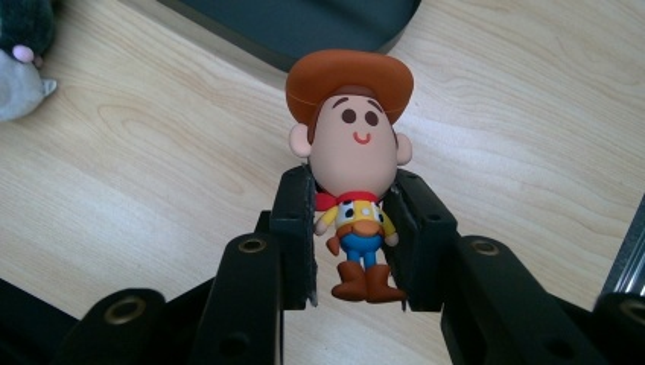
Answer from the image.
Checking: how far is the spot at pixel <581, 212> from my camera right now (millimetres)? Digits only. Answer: 254
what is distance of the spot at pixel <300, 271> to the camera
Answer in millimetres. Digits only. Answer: 81
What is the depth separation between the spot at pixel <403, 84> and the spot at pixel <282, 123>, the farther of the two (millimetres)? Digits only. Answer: 139
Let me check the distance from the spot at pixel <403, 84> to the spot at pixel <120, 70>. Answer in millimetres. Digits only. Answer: 231
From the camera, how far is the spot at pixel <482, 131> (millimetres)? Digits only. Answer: 255
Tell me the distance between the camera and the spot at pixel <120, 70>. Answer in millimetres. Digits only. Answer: 247
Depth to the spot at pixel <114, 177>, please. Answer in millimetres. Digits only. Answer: 241
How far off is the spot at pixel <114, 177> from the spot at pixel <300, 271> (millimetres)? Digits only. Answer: 218
